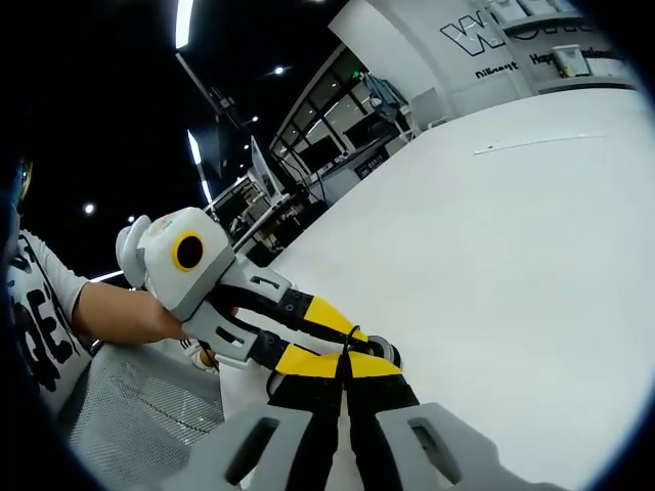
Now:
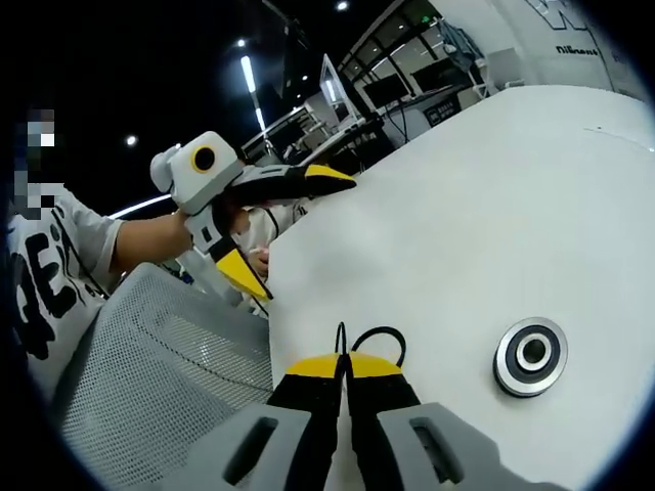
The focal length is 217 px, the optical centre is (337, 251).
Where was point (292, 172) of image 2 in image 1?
moved
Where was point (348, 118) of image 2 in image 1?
[275, 194]
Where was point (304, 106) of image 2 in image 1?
[247, 176]
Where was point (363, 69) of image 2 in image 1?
[300, 133]
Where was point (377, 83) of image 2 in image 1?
[312, 147]
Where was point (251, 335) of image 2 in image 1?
[208, 386]
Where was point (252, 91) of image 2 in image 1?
[198, 163]
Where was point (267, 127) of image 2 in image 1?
[214, 199]
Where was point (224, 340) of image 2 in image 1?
[186, 389]
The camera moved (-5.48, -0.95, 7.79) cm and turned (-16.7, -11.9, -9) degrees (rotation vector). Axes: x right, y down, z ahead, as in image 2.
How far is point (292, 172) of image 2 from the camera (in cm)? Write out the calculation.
Same point in image 1: it moved, so can't triangulate
Estimated depth ~ 19.7 cm
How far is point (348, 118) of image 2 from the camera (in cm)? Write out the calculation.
Same point in image 1: (275, 194)
Lens distortion: too large to triangulate
Estimated depth ~ 59.2 cm
